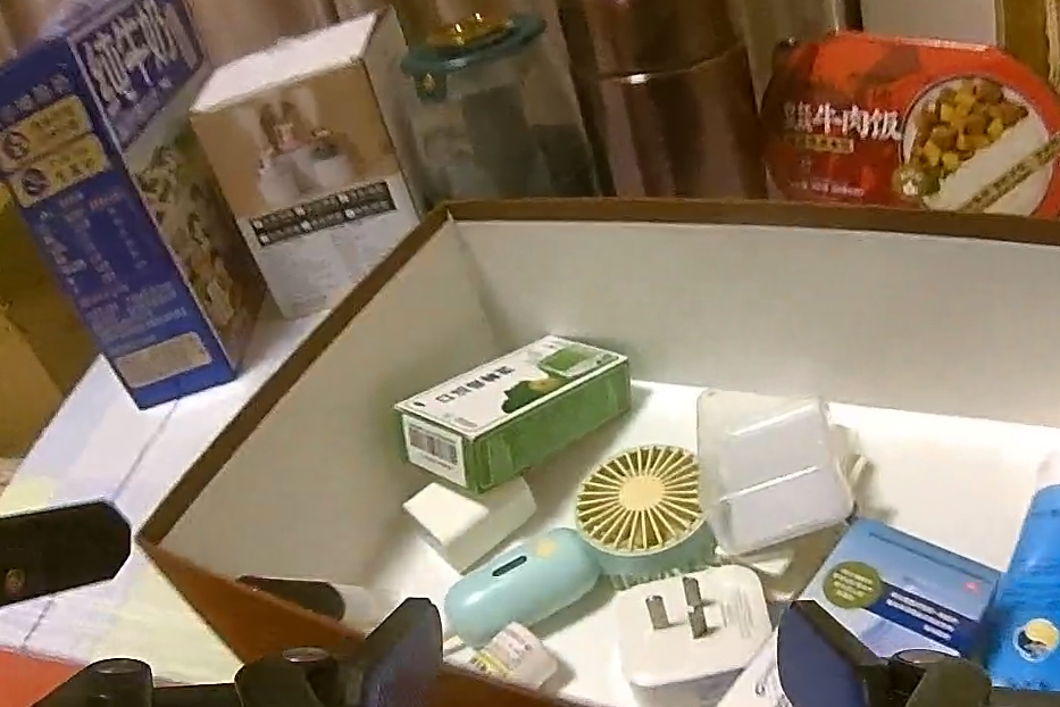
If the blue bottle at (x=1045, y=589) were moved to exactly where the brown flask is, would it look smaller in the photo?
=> yes
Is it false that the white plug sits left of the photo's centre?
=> yes
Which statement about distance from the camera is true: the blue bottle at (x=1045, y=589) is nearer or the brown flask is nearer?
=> the blue bottle is nearer
